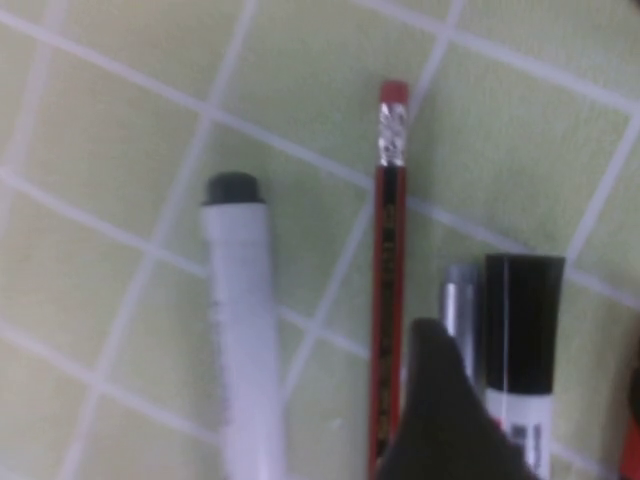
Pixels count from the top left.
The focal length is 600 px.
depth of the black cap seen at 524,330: 14 centimeters
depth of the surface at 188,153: 17 centimeters
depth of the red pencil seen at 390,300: 15 centimeters
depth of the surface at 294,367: 16 centimeters
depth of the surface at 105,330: 17 centimeters
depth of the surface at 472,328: 14 centimeters
